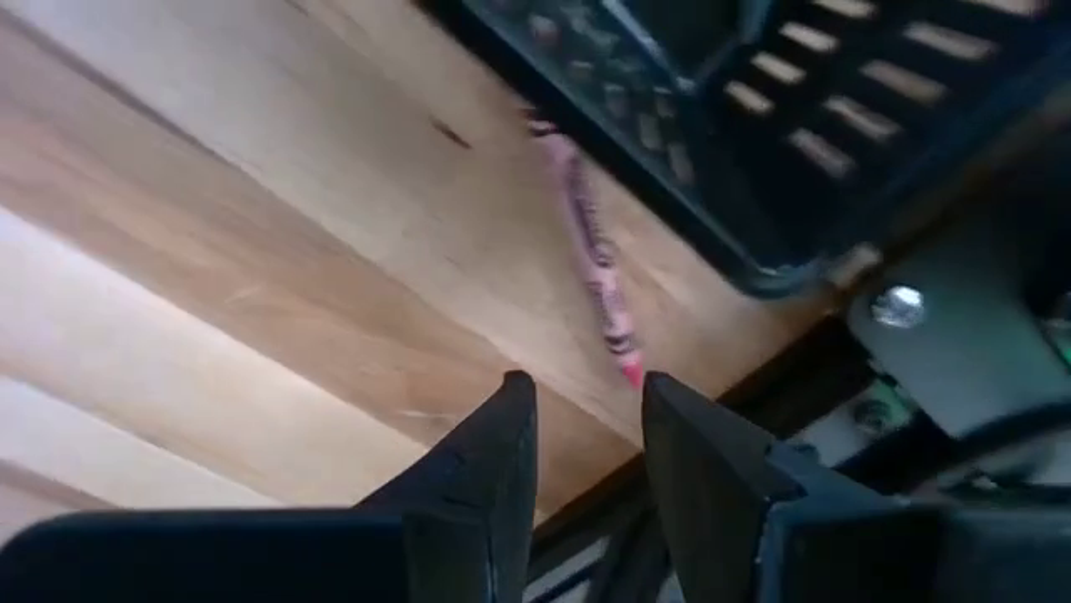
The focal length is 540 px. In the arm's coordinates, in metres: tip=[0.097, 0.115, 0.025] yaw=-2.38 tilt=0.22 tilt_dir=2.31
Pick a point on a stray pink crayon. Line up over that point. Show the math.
Stray pink crayon: at (589, 270)
Spot straight below the gripper: (587, 292)
Error right in the image ≈ 0.001 m
Error up in the image ≈ 0.006 m
Image right, in the arm's axes = (cos(yaw), sin(yaw)) = (cos(-2.38), sin(-2.38)) = (-0.724, -0.690)
Image up, in the arm's axes = (-sin(yaw), cos(yaw)) = (0.690, -0.724)
Move = error right * image right + error up * image up = 0.001 * (-0.724, -0.690) + 0.006 * (0.690, -0.724) = (0.003, -0.005) m
New position = tip + move = (0.097, 0.115) + (0.003, -0.005) = (0.100, 0.110) m
Distance to move = sqrt(0.003^2 + (-0.005)^2) = 0.006 m
Lined up before the move (within 0.02 m)? 0.006 < 0.02, so yes
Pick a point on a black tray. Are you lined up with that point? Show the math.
Black tray: at (787, 118)
Spot straight below the gripper: (587, 292)
Error right in the image ≈ 0.031 m
Error up in the image ≈ 0.050 m
Image right, in the arm's axes = (cos(yaw), sin(yaw)) = (cos(-2.38), sin(-2.38)) = (-0.724, -0.690)
Image up, in the arm's axes = (-sin(yaw), cos(yaw)) = (0.690, -0.724)
Move = error right * image right + error up * image up = 0.031 * (-0.724, -0.690) + 0.050 * (0.690, -0.724) = (0.012, -0.058) m
New position = tip + move = (0.097, 0.115) + (0.012, -0.058) = (0.109, 0.057) m
Distance to move = sqrt(0.012^2 + (-0.058)^2) = 0.059 m
Lined up (within 0.02 m)? 0.059 >= 0.02, so no
